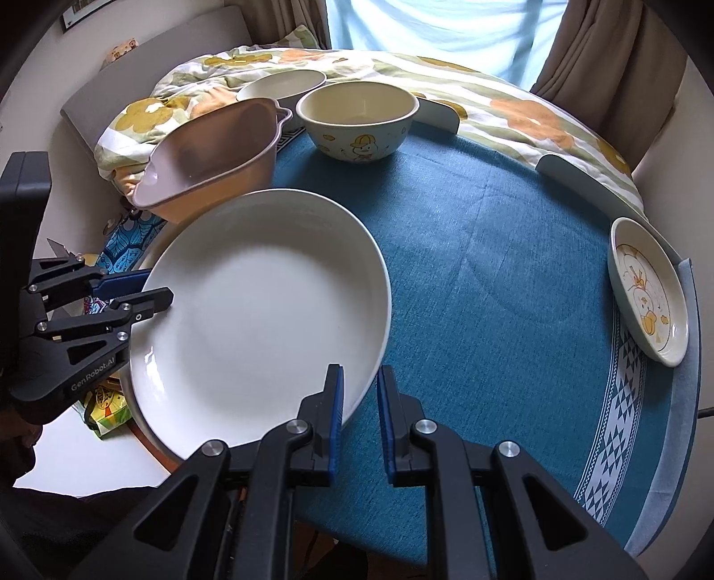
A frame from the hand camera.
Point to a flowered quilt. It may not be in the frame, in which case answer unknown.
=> [513, 107]
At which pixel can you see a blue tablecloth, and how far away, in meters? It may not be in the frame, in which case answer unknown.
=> [491, 268], 0.185 m
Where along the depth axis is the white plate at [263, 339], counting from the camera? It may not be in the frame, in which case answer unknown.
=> 0.157 m
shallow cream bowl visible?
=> yes
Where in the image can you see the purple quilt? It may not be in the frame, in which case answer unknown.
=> unknown
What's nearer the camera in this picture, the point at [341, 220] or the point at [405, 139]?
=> the point at [341, 220]
